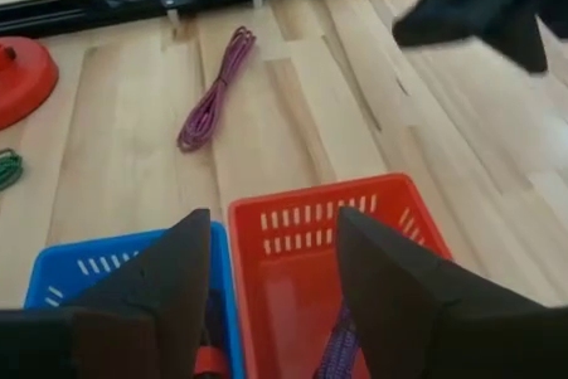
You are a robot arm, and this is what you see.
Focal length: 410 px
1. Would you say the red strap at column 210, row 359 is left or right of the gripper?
Left
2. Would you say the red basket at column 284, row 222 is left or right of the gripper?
Right
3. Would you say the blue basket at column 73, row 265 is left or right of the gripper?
Left
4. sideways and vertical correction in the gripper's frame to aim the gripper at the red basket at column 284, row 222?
1.9 cm to the right; 7.6 cm down
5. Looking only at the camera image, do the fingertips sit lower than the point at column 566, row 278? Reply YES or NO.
NO
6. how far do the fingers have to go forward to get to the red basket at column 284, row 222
13.4 cm
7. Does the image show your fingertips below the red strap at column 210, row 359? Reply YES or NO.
NO
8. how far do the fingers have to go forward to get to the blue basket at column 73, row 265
11.2 cm
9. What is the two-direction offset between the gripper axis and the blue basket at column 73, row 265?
11.0 cm to the left; 9.4 cm down
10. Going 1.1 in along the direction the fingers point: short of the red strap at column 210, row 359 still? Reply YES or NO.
YES
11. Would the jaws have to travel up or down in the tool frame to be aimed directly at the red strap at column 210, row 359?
Down
